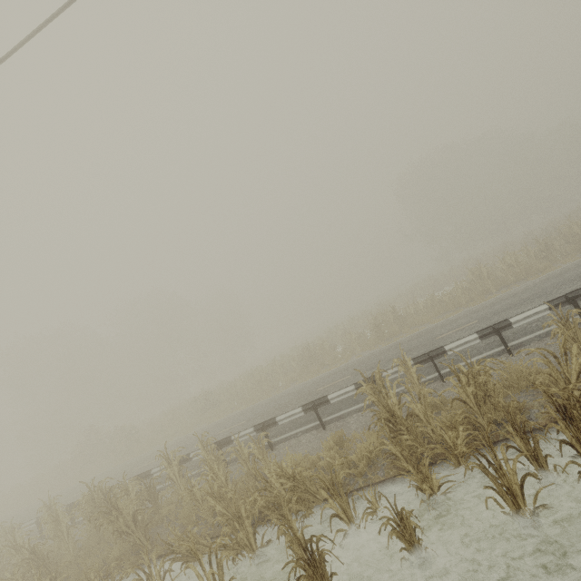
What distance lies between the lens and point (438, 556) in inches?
185

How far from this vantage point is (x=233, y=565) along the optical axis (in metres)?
6.53

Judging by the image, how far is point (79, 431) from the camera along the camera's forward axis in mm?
34156

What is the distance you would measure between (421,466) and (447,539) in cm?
108

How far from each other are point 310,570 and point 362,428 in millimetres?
4536

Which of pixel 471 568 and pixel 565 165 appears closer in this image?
pixel 471 568

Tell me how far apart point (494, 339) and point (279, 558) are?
8.71 metres

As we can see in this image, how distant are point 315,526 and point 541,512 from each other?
4165 millimetres

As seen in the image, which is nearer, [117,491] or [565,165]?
[117,491]

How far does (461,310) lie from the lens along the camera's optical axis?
16484 millimetres

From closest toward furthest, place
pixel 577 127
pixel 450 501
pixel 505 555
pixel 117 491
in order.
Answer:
pixel 505 555 → pixel 450 501 → pixel 117 491 → pixel 577 127

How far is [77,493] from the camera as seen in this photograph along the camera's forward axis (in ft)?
57.7

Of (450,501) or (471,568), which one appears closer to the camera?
(471,568)

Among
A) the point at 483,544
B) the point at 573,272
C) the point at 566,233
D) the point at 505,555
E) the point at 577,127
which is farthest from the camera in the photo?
the point at 577,127

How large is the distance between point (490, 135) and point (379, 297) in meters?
32.6
